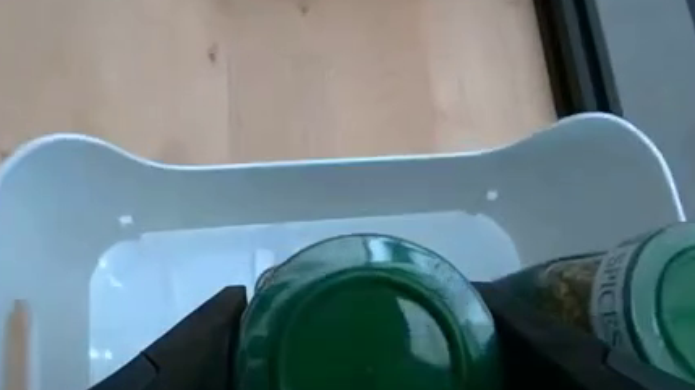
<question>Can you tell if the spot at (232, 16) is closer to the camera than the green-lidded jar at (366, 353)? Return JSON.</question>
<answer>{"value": false}</answer>
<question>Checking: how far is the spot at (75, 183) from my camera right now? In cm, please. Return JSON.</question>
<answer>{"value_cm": 14.6}</answer>
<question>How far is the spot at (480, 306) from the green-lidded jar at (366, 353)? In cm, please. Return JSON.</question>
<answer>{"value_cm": 2.1}</answer>
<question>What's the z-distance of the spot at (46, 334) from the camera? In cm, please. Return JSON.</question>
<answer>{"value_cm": 14.9}</answer>
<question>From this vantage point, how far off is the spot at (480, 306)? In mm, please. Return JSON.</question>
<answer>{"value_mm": 91}</answer>
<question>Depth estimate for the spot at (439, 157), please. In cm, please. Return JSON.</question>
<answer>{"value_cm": 18.6}</answer>
